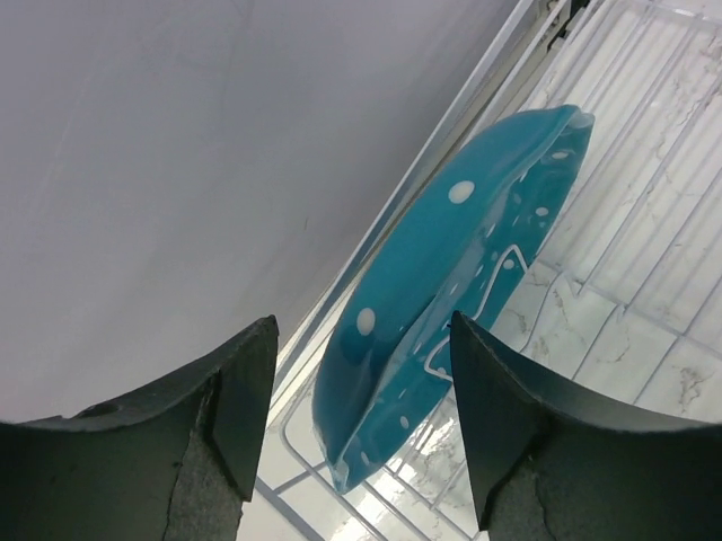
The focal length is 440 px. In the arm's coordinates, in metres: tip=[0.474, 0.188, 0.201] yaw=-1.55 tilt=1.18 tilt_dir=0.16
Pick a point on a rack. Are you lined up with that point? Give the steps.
Rack: pixel (623, 302)
Where the gripper would land, going straight down: (362, 327)
Offset right in the picture ≈ 0.117 m
Offset up in the picture ≈ 0.036 m
Picture right, in the arm's axes = (cos(yaw), sin(yaw)) = (cos(-1.55), sin(-1.55)) = (0.021, -1.000)
Picture up, in the arm's axes = (-sin(yaw), cos(yaw)) = (1.000, 0.021)
Move = offset right × picture right + offset up × picture up = 0.117 × (0.021, -1.000) + 0.036 × (1.000, 0.021) = (0.038, -0.116) m
New position = tip + move = (0.474, 0.188) + (0.038, -0.116) = (0.512, 0.072) m
Length of the move = √(0.038² + (-0.116)²) = 0.122 m
Lined up (within 0.02 m)? 0.122 ≥ 0.02, so no
